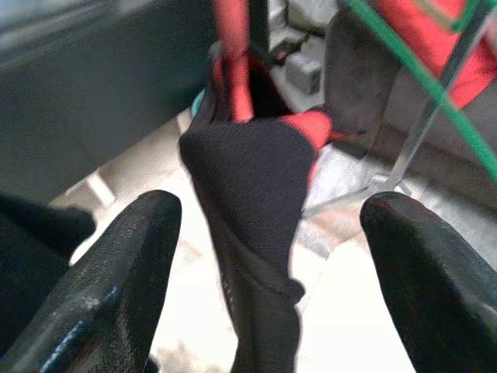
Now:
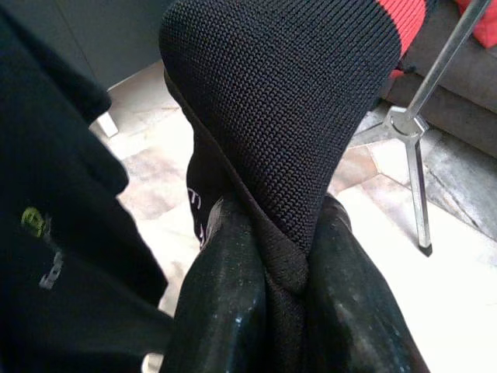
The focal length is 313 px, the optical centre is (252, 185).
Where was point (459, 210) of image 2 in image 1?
hidden
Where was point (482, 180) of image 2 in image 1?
[473, 224]
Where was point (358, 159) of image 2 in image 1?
[350, 211]
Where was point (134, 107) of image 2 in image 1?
[131, 173]
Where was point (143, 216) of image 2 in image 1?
hidden
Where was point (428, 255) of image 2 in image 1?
hidden
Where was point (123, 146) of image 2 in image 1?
hidden
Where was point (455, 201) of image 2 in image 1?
hidden
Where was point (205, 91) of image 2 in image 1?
on the gripper
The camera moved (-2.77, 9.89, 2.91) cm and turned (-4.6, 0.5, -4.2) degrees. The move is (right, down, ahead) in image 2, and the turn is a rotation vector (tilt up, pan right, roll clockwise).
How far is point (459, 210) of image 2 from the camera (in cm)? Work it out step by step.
Match in image 1: hidden, so can't triangulate
Estimated depth: about 82.1 cm
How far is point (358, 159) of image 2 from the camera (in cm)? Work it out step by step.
Match in image 1: (350, 211)
Lens distortion: small
Corrected for the turn = (350, 211) rotated by (4.6, -0.5, 4.2) degrees = (345, 193)
Parallax in y = 193 - 159 = 34 px
Pixels from centre = 193 - 185 = 8 px
Depth = (focal length * move down - pixels from centre * move ahead) / parallax = (313 * 9.89 - 8 * 2.91) / 34 = (3095.57 - 23.28) / 34 = 3072.29 / 34 = 90.4 cm
